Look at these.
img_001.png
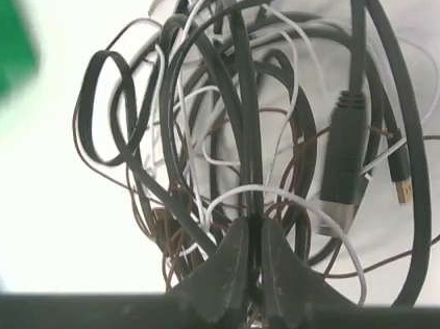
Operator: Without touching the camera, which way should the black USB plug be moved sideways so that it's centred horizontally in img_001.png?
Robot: Left.
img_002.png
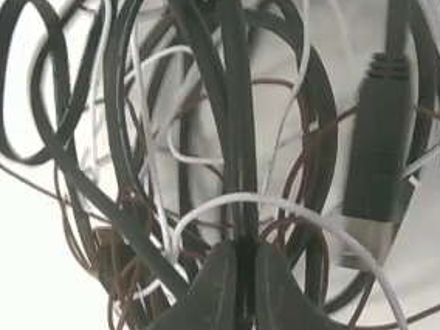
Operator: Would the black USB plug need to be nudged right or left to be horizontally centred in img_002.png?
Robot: Left.
